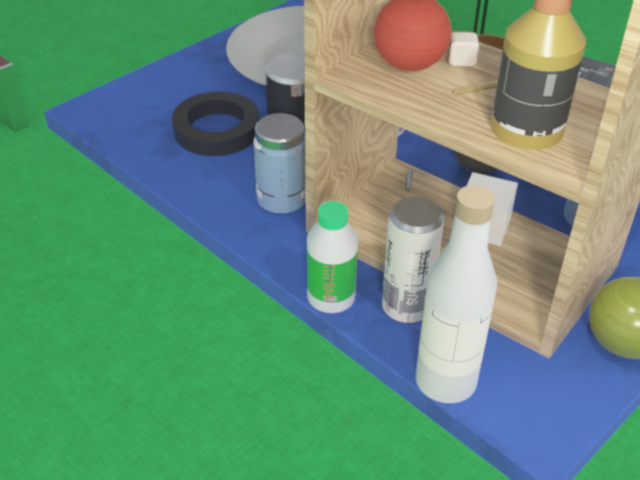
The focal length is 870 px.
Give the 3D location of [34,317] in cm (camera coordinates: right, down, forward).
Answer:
(-70.7, 19.2, 215.0)

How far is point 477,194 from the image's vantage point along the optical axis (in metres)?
0.701

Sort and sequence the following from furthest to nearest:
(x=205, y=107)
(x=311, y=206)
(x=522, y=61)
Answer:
(x=205, y=107) → (x=311, y=206) → (x=522, y=61)

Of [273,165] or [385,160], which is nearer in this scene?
[273,165]

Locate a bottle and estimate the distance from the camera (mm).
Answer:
(332, 259), 865 mm

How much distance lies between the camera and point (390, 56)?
2.793 feet

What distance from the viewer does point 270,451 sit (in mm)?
1868

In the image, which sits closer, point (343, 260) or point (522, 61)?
point (522, 61)

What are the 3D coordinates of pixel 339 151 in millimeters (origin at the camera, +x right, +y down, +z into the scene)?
(22, -99, 971)

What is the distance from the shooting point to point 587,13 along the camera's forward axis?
10.908ft

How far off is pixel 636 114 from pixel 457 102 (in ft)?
0.576

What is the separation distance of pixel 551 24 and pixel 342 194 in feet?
1.207

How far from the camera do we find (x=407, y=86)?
2.817 feet

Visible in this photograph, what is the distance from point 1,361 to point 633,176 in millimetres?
1645

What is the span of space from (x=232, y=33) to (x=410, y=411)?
100.3 cm

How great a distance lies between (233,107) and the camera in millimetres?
1174

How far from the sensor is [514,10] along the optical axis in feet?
10.954

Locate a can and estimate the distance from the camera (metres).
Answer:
(410, 256), 0.838 metres

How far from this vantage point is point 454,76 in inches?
34.37
